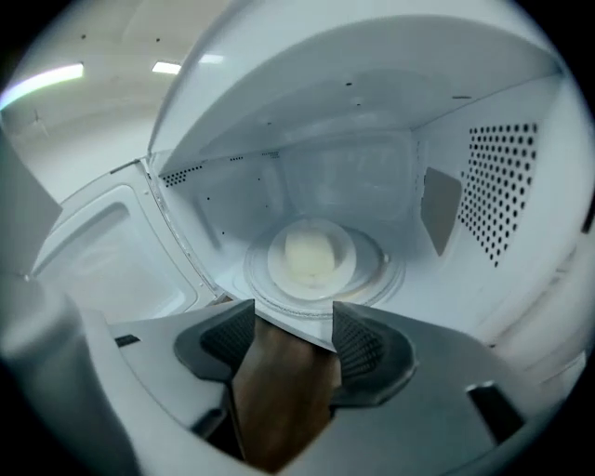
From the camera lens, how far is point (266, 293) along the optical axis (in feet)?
0.567

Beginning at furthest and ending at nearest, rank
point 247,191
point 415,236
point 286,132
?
point 247,191
point 286,132
point 415,236

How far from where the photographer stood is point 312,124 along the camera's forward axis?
0.196 meters

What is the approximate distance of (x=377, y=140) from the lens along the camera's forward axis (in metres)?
0.207

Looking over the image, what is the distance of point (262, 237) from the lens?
29.5 centimetres

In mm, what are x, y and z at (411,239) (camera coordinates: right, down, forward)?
(186, 7, 192)

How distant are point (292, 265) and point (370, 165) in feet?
0.780

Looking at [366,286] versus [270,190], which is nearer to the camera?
[366,286]

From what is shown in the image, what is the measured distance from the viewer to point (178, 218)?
0.154m

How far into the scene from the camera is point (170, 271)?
15.5cm

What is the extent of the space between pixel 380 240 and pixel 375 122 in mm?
194

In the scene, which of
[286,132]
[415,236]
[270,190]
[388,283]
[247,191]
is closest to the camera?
[388,283]

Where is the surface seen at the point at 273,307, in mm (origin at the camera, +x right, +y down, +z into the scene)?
(-27, 85, 155)

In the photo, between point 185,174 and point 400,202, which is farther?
point 400,202

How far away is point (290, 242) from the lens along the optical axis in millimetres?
183

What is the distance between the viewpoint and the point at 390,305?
12.6 centimetres

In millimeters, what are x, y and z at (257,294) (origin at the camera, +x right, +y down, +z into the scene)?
(-51, 78, 175)

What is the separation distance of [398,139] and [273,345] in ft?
1.214

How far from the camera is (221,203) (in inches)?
8.55

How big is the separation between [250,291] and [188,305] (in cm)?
11.3

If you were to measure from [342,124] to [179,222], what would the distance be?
288 millimetres

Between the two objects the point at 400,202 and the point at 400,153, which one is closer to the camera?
the point at 400,153

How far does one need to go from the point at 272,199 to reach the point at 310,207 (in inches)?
3.84
